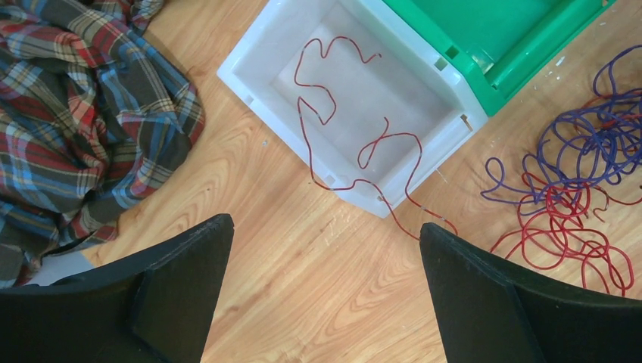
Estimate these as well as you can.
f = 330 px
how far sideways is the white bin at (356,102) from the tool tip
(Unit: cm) 2.5 cm right, roughly.
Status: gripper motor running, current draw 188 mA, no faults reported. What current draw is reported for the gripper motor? 188 mA
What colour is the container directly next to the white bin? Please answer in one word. Green
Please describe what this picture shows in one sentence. Two dark gripper fingers are seen above a wood-grain surface holding two open containers, tangled red and blue strands, and a piece of crumpled fabric.
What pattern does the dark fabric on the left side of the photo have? A plaid pattern
